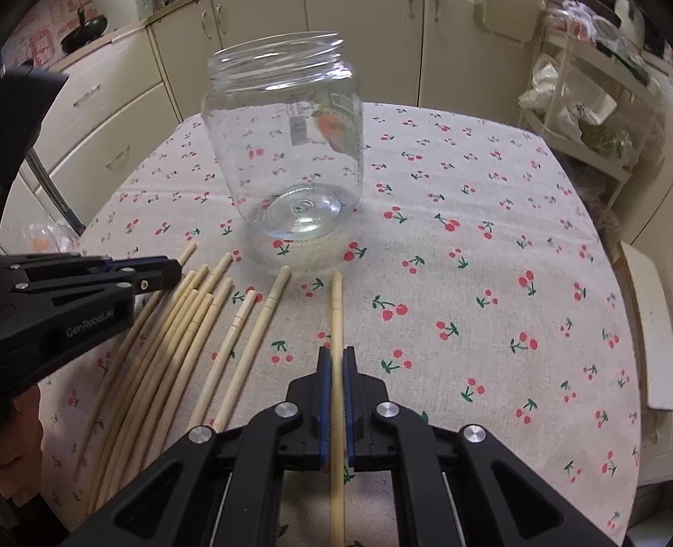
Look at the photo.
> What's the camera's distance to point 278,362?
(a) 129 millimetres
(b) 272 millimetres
(a) 129 millimetres
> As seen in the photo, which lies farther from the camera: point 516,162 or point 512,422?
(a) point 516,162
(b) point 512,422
(a) point 516,162
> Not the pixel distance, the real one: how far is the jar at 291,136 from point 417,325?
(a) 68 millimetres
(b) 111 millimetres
(b) 111 millimetres
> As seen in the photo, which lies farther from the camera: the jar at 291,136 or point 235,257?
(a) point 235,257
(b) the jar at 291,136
(a) point 235,257
